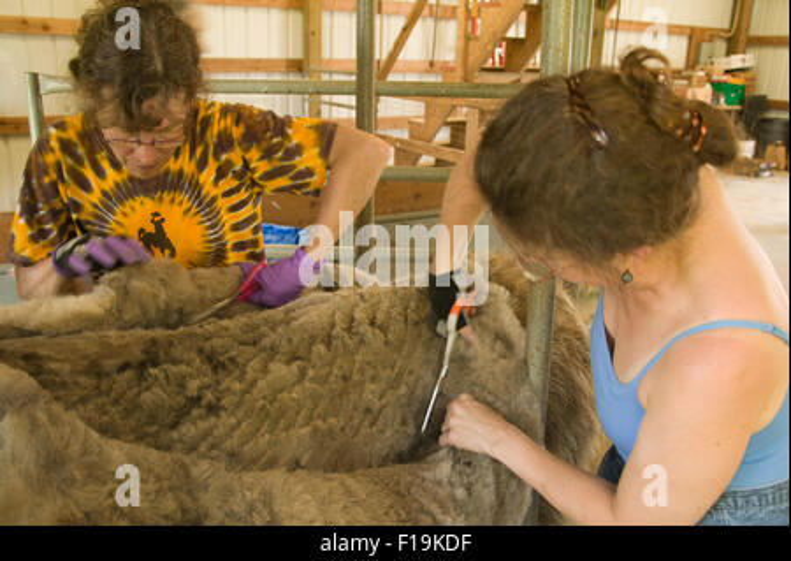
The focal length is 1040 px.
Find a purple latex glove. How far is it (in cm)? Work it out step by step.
Location: (97, 255)
Edge pixels: (53, 259), (146, 250)
Apparent size = sqrt((146 - 53)^2 + (259 - 250)^2) = 93 px
Actual size ≈ 14.7 cm
Distance from the camera = focal length * actual size / apparent size = 1040 * 14.7 / 93 = 164.4 cm
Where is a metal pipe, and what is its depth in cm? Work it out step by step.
Location: (331, 88)
Edge pixels: (43, 85), (521, 88)
Apparent size = sqrt((521 - 43)^2 + (88 - 85)^2) = 478 px
Actual size ≈ 113.6 cm
Distance from the camera = focal length * actual size / apparent size = 1040 * 113.6 / 478 = 247.2 cm
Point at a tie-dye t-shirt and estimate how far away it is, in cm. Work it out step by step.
Location: (180, 194)
Edge pixels: (18, 211), (324, 162)
Apparent size = sqrt((324 - 18)^2 + (211 - 162)^2) = 310 px
Actual size ≈ 56.0 cm
Distance from the camera = focal length * actual size / apparent size = 1040 * 56.0 / 310 = 187.9 cm
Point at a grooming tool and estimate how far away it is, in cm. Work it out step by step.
Location: (447, 356)
Edge pixels: (424, 433), (459, 299)
Apparent size = sqrt((459 - 424)^2 + (433 - 299)^2) = 138 px
Actual size ≈ 20.3 cm
Distance from the camera = focal length * actual size / apparent size = 1040 * 20.3 / 138 = 153.0 cm
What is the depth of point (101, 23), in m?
1.602
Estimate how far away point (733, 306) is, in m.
1.243
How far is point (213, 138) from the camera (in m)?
1.863
